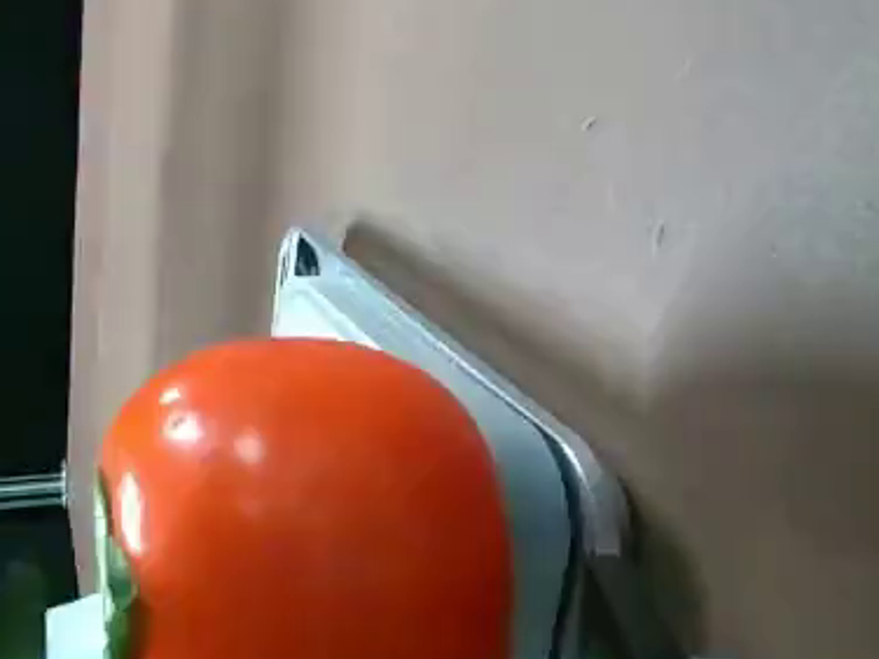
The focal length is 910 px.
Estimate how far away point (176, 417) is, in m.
0.139
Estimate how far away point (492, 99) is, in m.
0.238
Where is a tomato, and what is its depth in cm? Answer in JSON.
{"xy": [309, 531], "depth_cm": 12.7}
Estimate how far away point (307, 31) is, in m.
0.378
